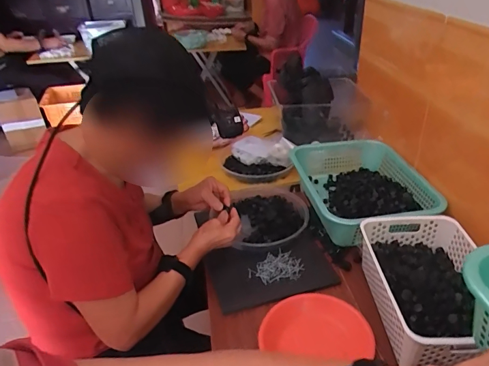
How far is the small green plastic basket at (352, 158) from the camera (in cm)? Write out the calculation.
Edges: (329, 237), (443, 196)
True span ≈ 31.5 cm
Span in the image = √((443 - 329)² + (237 - 196)²) = 121 px
Focal length ≈ 400 px
Depth = focal length × true span / span in the image = 400 × 31.5 / 121 = 104.1 cm
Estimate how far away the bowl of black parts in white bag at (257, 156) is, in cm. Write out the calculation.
Edges: (222, 164), (293, 166)
True span ≈ 21.0 cm
Span in the image = √((293 - 222)² + (166 - 164)²) = 71 px
Depth = focal length × true span / span in the image = 400 × 21.0 / 71 = 118.3 cm
